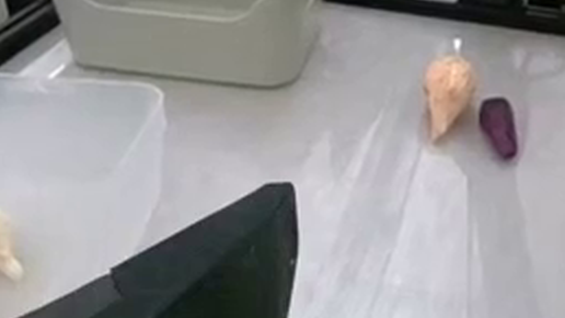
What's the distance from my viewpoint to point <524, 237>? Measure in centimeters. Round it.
41
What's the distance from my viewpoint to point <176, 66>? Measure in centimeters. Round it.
56
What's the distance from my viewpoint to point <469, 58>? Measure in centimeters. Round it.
59
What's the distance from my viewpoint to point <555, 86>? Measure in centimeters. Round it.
55
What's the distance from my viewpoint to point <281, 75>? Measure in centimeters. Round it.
55
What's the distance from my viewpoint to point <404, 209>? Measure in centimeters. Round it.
44
